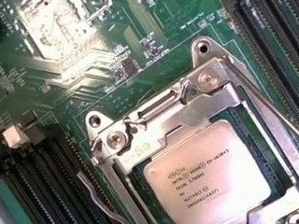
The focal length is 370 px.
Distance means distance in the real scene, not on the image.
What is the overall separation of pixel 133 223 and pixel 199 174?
0.039 metres

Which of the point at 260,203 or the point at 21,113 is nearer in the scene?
the point at 260,203

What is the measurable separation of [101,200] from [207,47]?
0.080 m

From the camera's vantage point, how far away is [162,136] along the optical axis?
0.495 ft

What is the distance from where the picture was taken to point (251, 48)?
0.150 metres

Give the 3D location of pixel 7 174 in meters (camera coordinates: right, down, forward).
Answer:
(-0.066, 0.029, 0.165)

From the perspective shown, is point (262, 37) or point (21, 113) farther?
point (21, 113)

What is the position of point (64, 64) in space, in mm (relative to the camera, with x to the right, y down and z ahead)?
(-37, -20, 163)

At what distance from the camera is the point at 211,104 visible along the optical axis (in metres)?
0.147

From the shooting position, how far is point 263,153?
0.149 m

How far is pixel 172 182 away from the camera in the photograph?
0.151 meters

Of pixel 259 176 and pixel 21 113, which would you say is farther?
pixel 21 113

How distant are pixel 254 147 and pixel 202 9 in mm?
59

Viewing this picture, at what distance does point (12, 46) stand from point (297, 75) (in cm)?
12.1

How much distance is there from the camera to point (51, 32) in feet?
0.535

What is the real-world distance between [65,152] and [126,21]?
6.2cm

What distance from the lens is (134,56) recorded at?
158 millimetres

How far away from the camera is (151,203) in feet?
0.518

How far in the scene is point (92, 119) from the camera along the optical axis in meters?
0.164

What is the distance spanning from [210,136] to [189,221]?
0.037m

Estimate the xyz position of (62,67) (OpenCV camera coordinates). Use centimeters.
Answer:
(-3.9, -1.9, 16.4)
